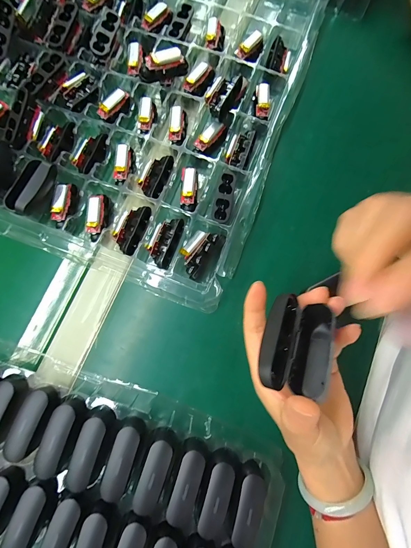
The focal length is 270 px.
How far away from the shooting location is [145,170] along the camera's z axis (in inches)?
12.93

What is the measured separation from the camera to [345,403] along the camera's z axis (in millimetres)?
224

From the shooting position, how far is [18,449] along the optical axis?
245 mm

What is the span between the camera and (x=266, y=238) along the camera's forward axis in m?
0.343

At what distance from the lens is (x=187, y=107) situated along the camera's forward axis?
0.354 meters

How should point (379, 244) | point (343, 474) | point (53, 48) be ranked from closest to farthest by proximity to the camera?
point (379, 244)
point (343, 474)
point (53, 48)

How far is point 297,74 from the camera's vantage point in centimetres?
33.3

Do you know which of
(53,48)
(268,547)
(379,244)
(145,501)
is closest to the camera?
(379,244)

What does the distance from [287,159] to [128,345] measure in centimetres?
30.5

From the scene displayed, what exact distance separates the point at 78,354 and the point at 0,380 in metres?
0.071

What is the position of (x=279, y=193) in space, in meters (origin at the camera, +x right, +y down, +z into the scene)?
(0.094, -0.103, 0.348)

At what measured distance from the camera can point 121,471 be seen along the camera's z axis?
24.4 centimetres

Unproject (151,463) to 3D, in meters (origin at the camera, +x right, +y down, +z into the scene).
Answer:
(-0.049, 0.171, 0.247)

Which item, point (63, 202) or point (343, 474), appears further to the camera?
point (63, 202)

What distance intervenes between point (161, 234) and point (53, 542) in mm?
294

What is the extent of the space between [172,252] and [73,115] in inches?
8.26

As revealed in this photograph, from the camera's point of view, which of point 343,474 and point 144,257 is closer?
point 343,474

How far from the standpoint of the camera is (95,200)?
0.308 meters

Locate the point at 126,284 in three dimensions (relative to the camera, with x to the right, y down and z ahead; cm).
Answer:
(-9.1, 1.2, 31.4)

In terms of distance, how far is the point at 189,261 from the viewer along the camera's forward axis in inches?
12.00

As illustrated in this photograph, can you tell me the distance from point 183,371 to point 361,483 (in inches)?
7.20

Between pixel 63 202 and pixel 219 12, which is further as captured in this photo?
pixel 219 12

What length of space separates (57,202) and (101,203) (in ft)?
0.160
